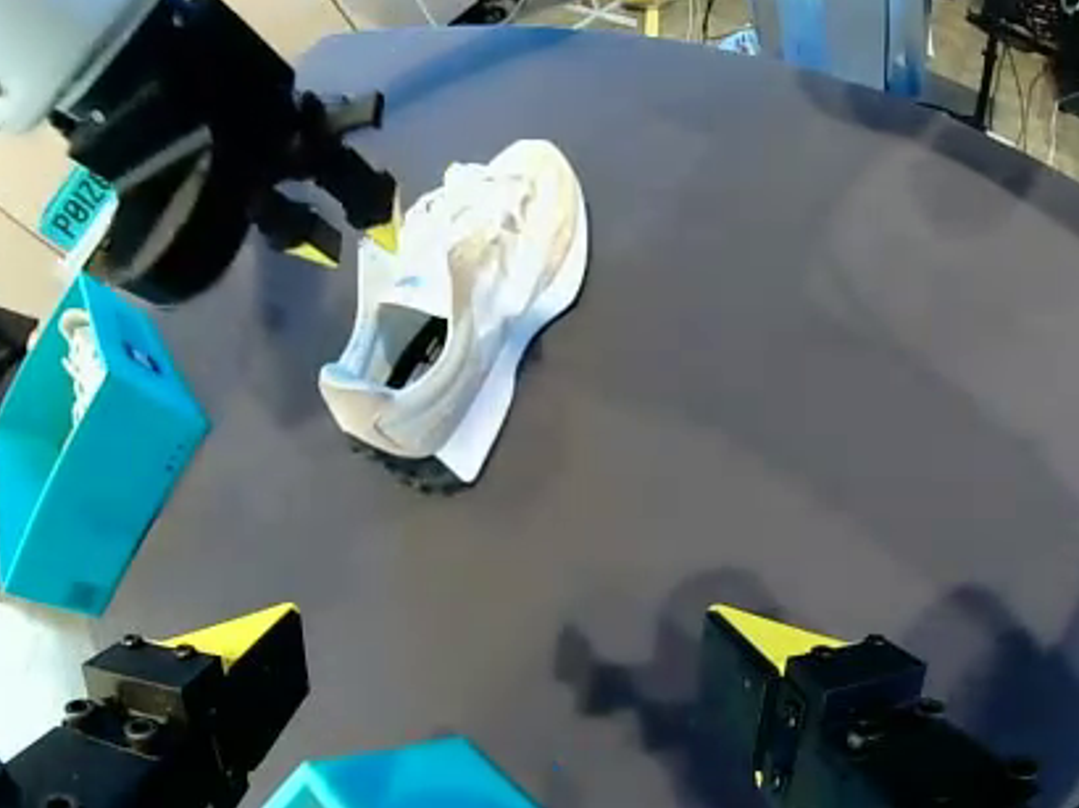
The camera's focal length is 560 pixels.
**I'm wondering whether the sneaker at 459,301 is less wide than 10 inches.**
Yes.

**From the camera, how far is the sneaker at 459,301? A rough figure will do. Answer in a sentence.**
The depth of the sneaker at 459,301 is 13 inches.

